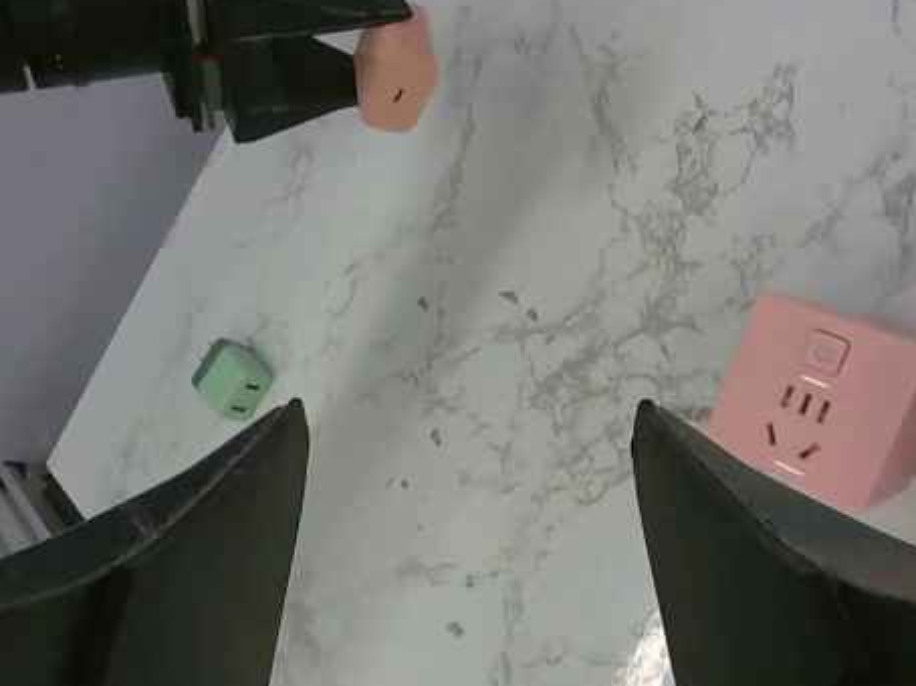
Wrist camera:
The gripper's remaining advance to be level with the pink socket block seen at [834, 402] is 6.3 cm.
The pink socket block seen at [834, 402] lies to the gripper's right.
